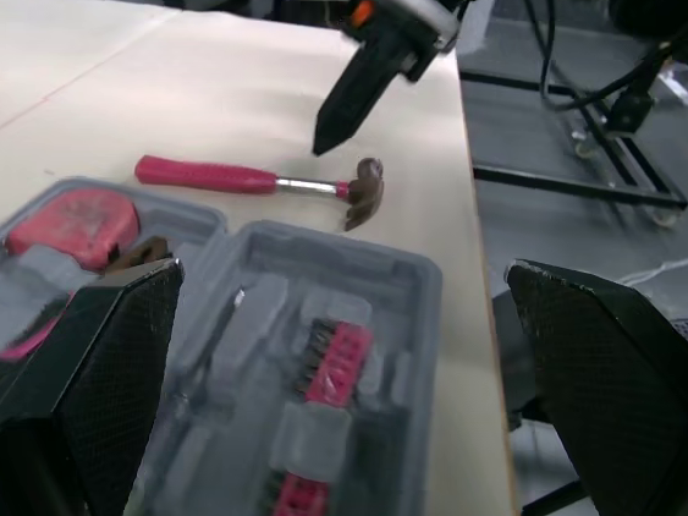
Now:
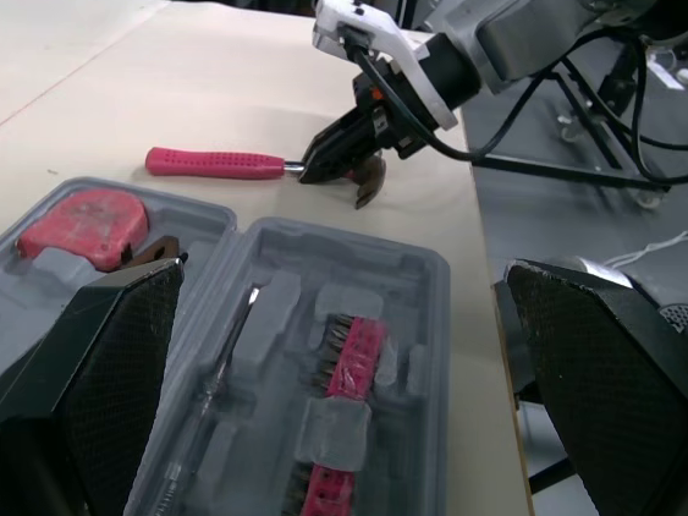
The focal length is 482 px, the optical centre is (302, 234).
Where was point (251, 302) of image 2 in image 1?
[236, 305]
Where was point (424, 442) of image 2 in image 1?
[406, 453]
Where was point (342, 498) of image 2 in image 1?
[314, 509]
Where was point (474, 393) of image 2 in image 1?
[463, 404]
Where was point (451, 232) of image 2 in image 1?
[448, 240]
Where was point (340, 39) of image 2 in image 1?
moved
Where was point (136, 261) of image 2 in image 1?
[123, 260]
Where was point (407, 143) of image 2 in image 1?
moved
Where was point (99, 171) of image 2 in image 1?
[95, 173]
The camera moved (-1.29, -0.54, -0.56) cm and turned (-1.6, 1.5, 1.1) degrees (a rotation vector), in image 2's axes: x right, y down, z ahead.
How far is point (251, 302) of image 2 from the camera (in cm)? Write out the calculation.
In image 1: (236, 305)
Lens distortion: small
Without the rotation = (236, 305) rotated by (1.6, -1.5, -1.1) degrees = (225, 293)
Shift in x = 225 − 251 = -26 px
Pixels from centre = 225 − 302 = -77 px
Depth = (focal length × move right − pixels from centre × move ahead) ÷ shift = (482 × (-1.29) − (-77) × (-0.56)) ÷ (-26) = (-621.78 − 43.12) ÷ (-26) = -664.9 ÷ (-26) = 25.6 cm
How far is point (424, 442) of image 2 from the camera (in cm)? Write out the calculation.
In image 1: (406, 453)
Lens distortion: small
Without the rotation = (406, 453) rotated by (1.6, -1.5, -1.1) degrees = (396, 434)
Shift in x = 396 − 424 = -28 px
Pixels from centre = 396 − 302 = 94 px
Depth = (focal length × move right − pixels from centre × move ahead) ÷ shift = (482 × (-1.29) − 94 × (-0.56)) ÷ (-28) = (-621.78 − (-52.64)) ÷ (-28) = -569.14 ÷ (-28) = 20.3 cm
